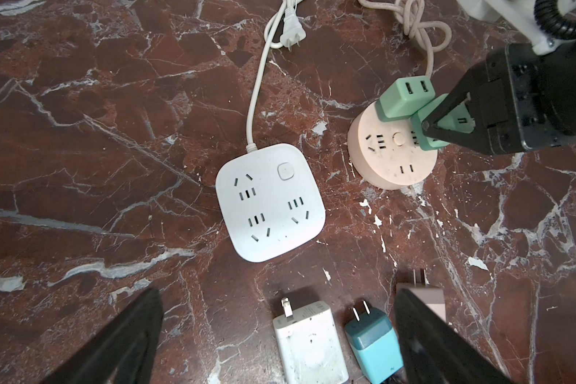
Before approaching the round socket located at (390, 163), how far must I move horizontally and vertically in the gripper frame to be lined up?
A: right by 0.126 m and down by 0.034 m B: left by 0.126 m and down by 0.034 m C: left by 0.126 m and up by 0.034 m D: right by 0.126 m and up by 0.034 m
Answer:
A: right by 0.126 m and down by 0.034 m
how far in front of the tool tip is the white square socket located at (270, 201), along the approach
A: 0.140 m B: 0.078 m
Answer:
A: 0.140 m
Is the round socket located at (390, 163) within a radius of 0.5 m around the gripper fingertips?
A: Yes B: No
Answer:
A: Yes
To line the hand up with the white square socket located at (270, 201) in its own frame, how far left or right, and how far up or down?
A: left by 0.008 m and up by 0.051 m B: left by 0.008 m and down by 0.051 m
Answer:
B: left by 0.008 m and down by 0.051 m
